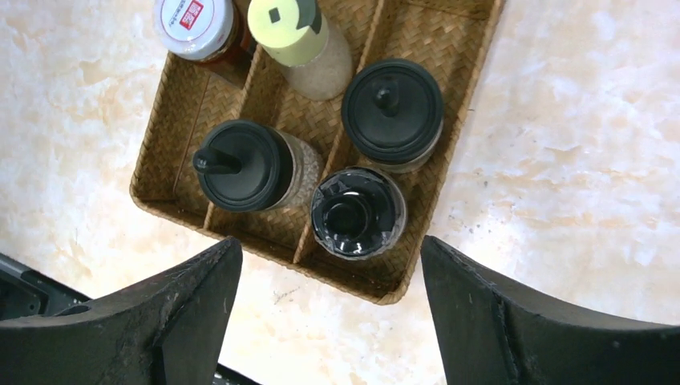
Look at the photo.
### Sideways, where's the black-lidded jar at (393, 102) compared to the fingertips in inches?
Looks like 1.2 inches to the right.

### Range to the black-lidded jar at (393, 102) in inches?
Roughly 6.8 inches from the viewpoint.

